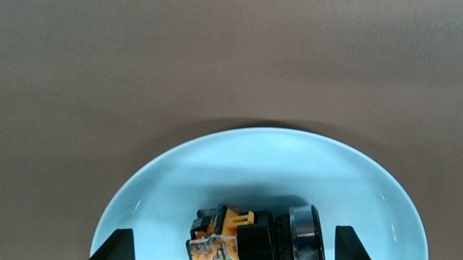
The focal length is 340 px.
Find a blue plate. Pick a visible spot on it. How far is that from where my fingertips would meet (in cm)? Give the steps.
Where the fingertips would meet: pixel (236, 234), depth: about 16.4 cm
Blue plate: pixel (247, 168), depth: about 18.5 cm
Ahead = object depth - fingertip depth = 18.5 - 16.4 = 2.1 cm
Right of the fingertips: about 0.4 cm
Down from the fingertips: about -2.8 cm
Distance = sqrt(ahead^2 + right^2 + down^2) = sqrt(2.1^2 + 0.4^2 + (-2.8)^2) = 3.5 cm
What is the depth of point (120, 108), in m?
0.17
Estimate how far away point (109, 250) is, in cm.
12.8
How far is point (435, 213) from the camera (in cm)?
19.9
